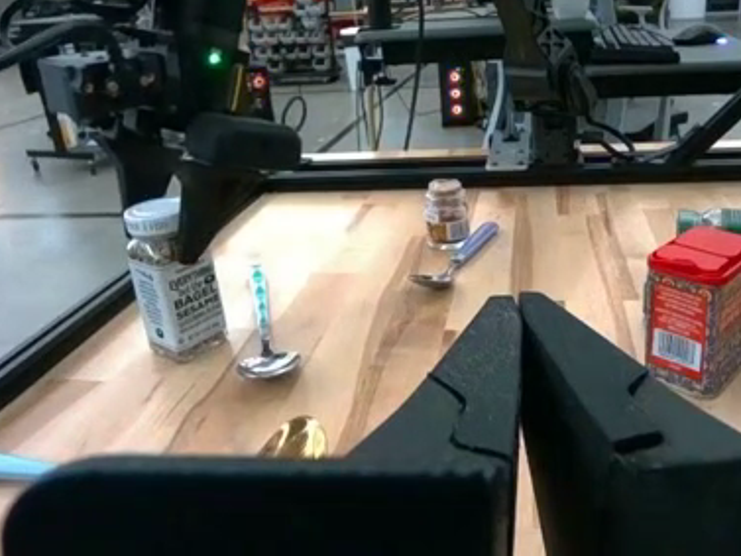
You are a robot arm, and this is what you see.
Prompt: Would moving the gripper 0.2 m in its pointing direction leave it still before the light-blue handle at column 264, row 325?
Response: yes

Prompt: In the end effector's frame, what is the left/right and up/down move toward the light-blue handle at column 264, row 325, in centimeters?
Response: Shift 15.5 cm to the left and 18.9 cm down.

